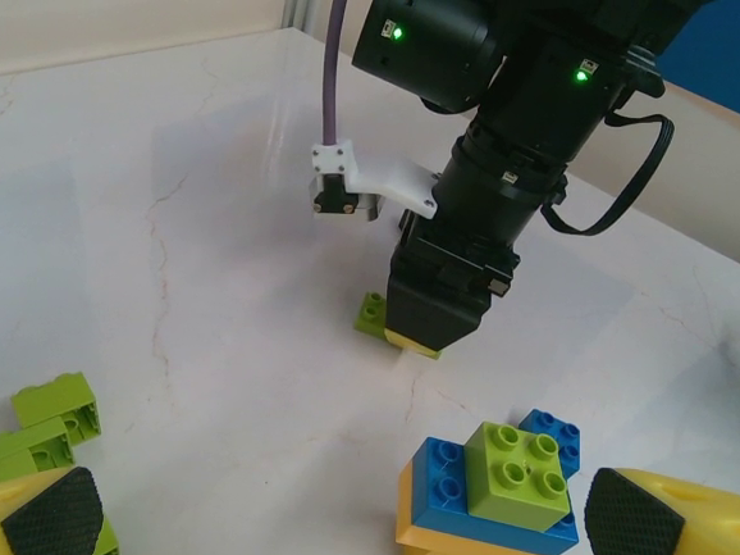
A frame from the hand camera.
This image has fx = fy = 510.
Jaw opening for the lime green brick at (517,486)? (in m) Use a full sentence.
Edge to edge, the lime green brick at (517,486) spans 0.037 m.
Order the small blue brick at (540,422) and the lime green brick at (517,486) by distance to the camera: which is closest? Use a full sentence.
Between the small blue brick at (540,422) and the lime green brick at (517,486), the one closer to the camera is the lime green brick.
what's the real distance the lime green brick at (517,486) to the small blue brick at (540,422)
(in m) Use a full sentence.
The vector from the lime green brick at (517,486) to the small blue brick at (540,422) has a length of 0.144 m.
